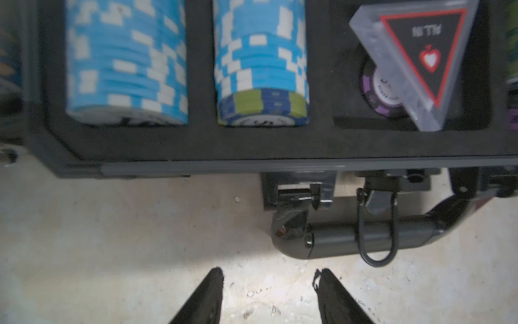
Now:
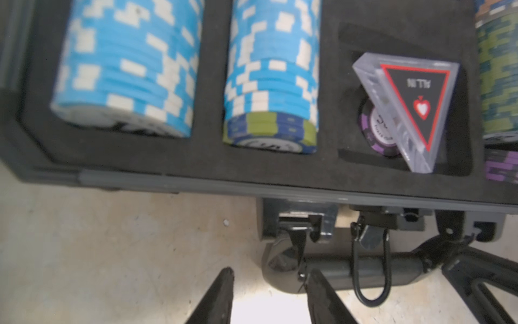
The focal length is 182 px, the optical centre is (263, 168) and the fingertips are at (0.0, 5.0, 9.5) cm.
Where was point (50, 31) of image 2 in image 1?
[54, 41]
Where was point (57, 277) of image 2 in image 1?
[105, 254]
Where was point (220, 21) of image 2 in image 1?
[201, 1]
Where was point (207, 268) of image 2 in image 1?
[224, 240]
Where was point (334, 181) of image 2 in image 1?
[330, 149]
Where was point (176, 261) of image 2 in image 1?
[197, 236]
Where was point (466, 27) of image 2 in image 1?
out of view
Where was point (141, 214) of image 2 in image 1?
[162, 197]
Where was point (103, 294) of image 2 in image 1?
[142, 266]
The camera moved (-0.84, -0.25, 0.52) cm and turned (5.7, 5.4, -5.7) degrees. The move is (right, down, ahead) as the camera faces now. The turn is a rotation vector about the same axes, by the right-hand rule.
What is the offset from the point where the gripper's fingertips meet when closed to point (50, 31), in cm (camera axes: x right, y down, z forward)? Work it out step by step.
Match in image 1: (54, 41)
Lens distortion: small
Without the rotation = (54, 41) rotated by (-5.7, -5.4, 5.7) degrees = (41, 32)
Parallax in x = 41 - 50 = -9 px, too small to triangulate
Depth by eye ≈ 6.3 cm
Right of the camera ≈ -7.4 cm
Down from the camera ≈ -4.4 cm
From the fingertips = (right, down, depth) - fingertips = (-7.4, -4.4, 6.3) - (0.0, 5.0, 9.5) = (-7.4, -9.4, -3.2) cm
Between the fingers? no
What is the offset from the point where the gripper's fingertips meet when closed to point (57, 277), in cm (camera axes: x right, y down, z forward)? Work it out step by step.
Match in image 1: (105, 254)
Lens distortion: small
Without the rotation = (105, 254) rotated by (-5.7, -5.4, 5.7) degrees = (52, 267)
Parallax in y = 267 - 277 = -10 px
Pixels from centre = 267 - 168 = 99 px
Depth = (focal length * move down - pixels from centre * move ahead) / parallax = (182 * (-0.25) - 99 * 0.52) / (-10) = (-45.5 - 51.48) / (-10) = -96.98 / (-10) = 9.7 cm
Right of the camera ≈ -11.1 cm
Down from the camera ≈ 5.5 cm
From the fingertips = (right, down, depth) - fingertips = (-11.1, 5.5, 9.7) - (0.0, 5.0, 9.5) = (-11.1, 0.5, 0.2) cm
Between the fingers? no
